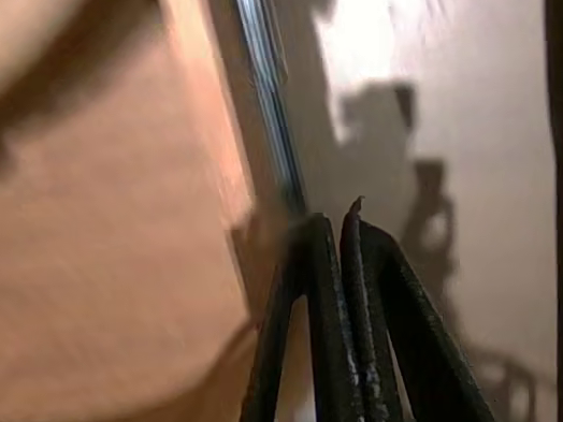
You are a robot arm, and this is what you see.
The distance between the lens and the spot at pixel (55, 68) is 31.8 cm.
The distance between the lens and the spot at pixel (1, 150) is 33.2 cm.
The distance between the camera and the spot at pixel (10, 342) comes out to 35.6 cm.
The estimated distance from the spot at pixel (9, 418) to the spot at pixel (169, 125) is 18.6 cm.
